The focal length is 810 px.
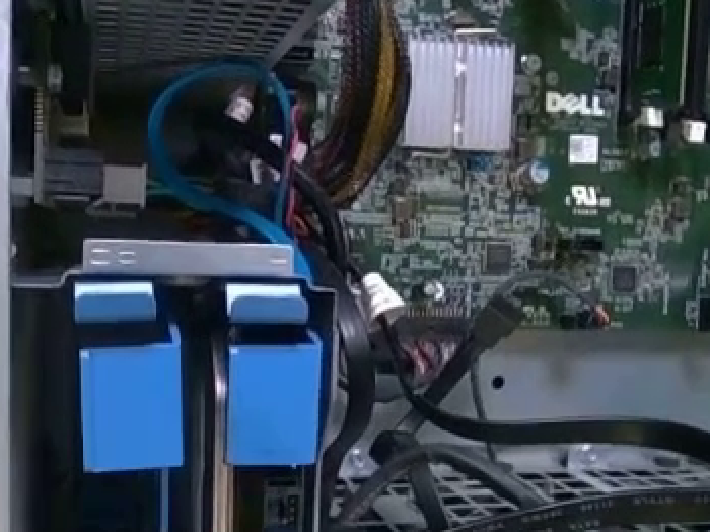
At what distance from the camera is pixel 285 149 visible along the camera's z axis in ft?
0.722

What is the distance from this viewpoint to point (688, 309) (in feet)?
1.197

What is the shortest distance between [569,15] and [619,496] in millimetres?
214

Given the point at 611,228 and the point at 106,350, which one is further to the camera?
the point at 611,228

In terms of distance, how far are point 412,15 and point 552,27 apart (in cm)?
5.9

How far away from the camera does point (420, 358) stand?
12.58 inches

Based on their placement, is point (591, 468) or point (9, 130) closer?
point (9, 130)

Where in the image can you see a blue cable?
(205, 141)

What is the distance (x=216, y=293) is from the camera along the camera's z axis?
0.562 feet

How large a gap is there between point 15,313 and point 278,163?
94mm

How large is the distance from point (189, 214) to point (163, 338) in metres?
0.068

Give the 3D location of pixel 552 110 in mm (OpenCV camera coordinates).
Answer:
(78, -62, 338)

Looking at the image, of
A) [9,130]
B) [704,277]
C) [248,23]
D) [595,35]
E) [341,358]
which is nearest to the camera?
[9,130]

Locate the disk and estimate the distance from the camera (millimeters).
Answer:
[272, 401], 169 millimeters

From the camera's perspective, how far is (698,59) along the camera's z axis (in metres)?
0.352

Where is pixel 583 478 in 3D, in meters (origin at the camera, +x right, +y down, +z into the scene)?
(0.094, 0.089, 0.345)

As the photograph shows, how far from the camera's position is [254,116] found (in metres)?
0.232

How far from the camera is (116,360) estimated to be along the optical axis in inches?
6.24

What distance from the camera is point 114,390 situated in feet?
0.519
